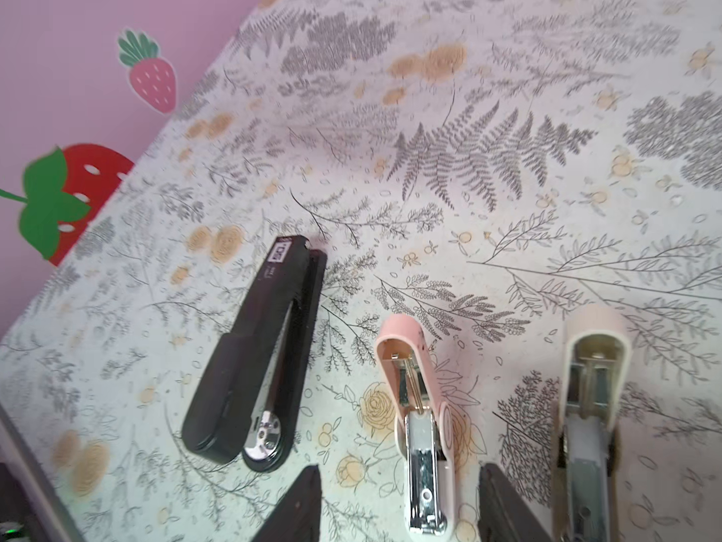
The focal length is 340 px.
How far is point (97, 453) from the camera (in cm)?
27.7
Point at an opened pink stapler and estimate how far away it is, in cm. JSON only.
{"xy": [420, 442], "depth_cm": 18.0}
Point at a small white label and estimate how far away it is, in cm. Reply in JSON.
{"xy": [281, 253], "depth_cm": 24.3}
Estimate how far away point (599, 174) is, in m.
0.226
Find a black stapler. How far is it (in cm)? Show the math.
Location: (258, 358)
Edges: (221, 335), (306, 368)
Span in pixels = √((306 − 221)² + (368 − 335)²) = 91 px
Actual span ≈ 5.9 cm
Distance from the camera = focal length × actual span ÷ span in pixels = 340 × 5.9 ÷ 91 = 22.0 cm
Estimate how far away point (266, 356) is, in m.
0.214
